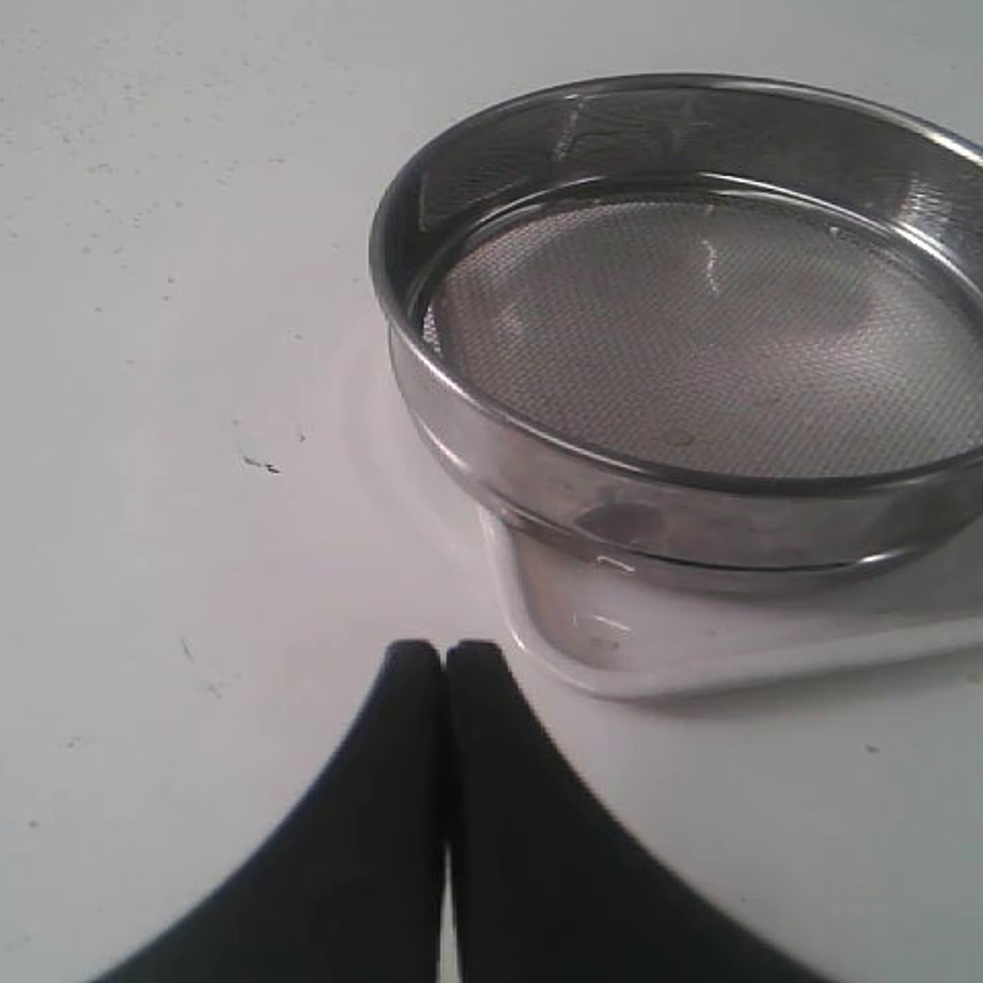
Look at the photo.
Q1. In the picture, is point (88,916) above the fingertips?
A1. no

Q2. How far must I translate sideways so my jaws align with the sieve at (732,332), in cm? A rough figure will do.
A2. 10 to the right

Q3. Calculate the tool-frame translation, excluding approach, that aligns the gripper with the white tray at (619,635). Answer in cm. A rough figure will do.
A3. 5 to the right, 7 down

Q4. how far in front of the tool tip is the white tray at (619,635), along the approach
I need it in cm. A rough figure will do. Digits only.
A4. 13

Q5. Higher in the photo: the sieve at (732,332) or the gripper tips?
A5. the sieve at (732,332)

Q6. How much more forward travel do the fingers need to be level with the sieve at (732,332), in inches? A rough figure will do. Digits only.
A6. 9

